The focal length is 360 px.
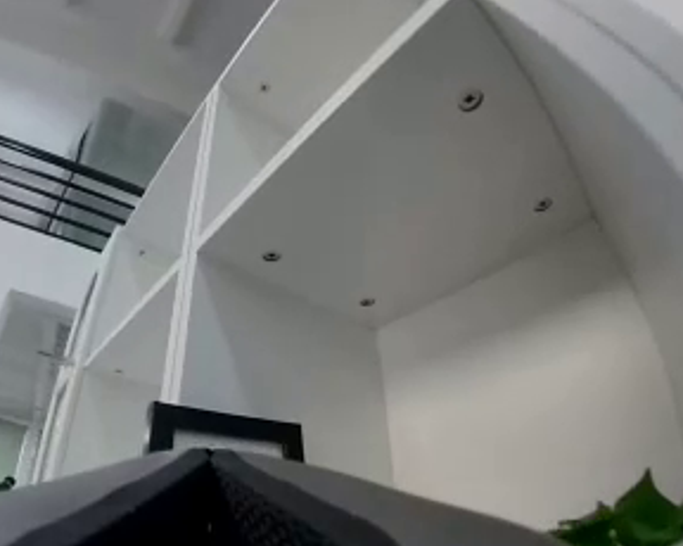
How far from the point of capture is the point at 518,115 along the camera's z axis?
0.711ft

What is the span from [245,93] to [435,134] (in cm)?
34.7

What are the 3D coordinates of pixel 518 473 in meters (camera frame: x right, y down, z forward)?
(0.154, 0.158, 0.279)

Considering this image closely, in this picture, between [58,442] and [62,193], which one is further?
[62,193]

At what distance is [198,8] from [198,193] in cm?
408.9

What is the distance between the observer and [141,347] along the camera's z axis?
43.8 cm

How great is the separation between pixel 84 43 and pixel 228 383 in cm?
407.3

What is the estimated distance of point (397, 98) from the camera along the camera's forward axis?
200 millimetres

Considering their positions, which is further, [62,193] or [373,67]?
[62,193]

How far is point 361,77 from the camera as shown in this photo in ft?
0.627

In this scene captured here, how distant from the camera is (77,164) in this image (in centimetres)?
229.4

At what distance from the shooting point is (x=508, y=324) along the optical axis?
335 millimetres

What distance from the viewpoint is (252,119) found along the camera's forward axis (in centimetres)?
46.4

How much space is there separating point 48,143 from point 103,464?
353.0 centimetres

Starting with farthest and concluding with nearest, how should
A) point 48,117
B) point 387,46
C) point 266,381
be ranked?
point 48,117, point 266,381, point 387,46

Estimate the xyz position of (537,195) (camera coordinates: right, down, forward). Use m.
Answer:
(0.153, -0.058, 0.280)

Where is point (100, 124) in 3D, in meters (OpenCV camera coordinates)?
(-2.481, -1.678, 3.112)

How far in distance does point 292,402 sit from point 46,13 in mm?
4342

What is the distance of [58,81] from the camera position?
251.9 centimetres

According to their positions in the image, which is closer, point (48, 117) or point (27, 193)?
point (27, 193)

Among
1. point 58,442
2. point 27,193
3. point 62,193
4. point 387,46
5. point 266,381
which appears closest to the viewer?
point 387,46

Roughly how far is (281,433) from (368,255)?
162 millimetres

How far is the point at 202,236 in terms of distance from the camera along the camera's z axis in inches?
11.14
